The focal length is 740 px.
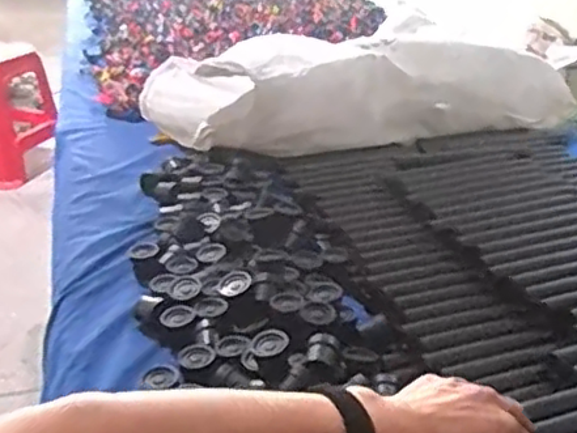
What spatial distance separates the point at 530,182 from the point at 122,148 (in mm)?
726

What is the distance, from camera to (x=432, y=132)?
4.277 feet

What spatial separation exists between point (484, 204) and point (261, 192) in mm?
326

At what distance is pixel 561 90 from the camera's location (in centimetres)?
140.4

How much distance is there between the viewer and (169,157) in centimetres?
126.7

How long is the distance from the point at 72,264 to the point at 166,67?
46.4 centimetres

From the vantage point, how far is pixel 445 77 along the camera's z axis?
53.99 inches

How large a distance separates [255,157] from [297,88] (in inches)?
5.31

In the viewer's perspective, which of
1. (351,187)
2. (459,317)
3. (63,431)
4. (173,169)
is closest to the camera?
(63,431)

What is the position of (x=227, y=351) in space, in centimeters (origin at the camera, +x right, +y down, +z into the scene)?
(-6.0, 13.5, 78.9)

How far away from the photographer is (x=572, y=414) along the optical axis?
63.0cm

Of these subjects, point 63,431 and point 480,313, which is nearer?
point 63,431

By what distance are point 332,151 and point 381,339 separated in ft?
1.646

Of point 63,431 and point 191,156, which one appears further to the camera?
point 191,156

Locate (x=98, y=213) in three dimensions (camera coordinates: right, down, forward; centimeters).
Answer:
(-27.6, -0.8, 114.3)

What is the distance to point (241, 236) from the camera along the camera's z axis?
991 millimetres

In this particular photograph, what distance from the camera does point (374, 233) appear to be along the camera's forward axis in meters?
0.976

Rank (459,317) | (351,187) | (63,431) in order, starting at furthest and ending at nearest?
(351,187), (459,317), (63,431)

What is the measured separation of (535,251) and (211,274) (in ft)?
1.283

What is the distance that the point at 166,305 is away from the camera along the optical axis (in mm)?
870

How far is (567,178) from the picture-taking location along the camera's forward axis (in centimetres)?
106.4

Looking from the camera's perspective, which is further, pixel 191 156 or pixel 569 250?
pixel 191 156

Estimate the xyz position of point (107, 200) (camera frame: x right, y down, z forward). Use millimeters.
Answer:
(-271, -28, 1174)
